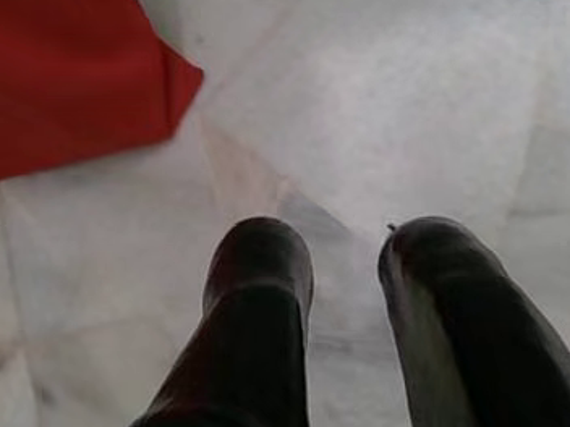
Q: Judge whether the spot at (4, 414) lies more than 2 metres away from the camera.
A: no
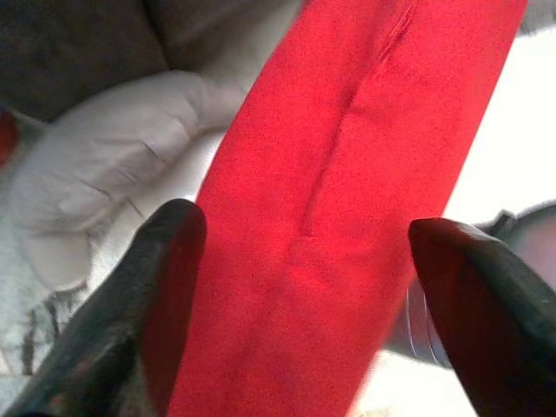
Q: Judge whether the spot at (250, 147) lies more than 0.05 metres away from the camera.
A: yes
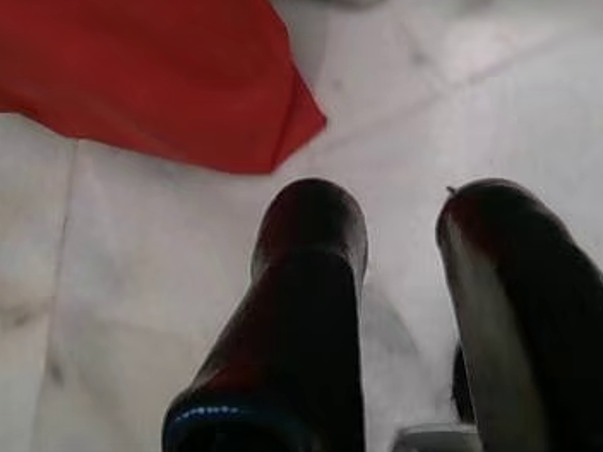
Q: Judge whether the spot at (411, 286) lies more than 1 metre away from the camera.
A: no
